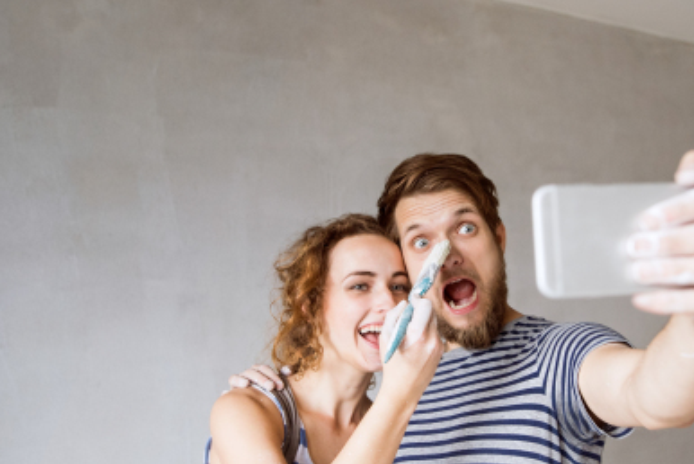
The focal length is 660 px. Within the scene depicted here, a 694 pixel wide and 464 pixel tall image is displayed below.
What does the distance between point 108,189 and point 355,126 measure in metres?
0.77

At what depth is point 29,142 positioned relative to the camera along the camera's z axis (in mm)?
1724

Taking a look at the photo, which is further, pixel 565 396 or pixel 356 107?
pixel 356 107

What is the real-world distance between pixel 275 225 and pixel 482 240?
0.84 m

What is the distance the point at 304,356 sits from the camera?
1295mm

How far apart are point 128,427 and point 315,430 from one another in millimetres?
752

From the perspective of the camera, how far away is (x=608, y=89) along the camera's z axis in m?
2.67

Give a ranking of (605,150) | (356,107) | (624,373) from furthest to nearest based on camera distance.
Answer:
(605,150), (356,107), (624,373)

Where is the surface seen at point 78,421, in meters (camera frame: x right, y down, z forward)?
(-0.68, 0.49, 1.71)

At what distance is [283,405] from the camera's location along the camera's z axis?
1151 millimetres

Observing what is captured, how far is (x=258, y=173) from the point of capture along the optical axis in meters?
1.97

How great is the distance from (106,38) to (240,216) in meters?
0.57

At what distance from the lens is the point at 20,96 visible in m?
1.73

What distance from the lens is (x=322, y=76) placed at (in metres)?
2.09

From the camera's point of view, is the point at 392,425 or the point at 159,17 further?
the point at 159,17

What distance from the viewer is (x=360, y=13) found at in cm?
218

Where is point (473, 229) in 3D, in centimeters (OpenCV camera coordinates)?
(25, 0, 128)

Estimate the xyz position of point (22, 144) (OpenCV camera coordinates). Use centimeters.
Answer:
(-79, -21, 172)

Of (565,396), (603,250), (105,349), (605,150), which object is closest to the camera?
(603,250)

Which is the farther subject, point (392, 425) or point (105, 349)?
point (105, 349)

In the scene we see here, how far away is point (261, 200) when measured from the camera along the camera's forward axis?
197 centimetres

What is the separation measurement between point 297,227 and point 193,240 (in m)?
0.31

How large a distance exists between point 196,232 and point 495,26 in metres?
1.35
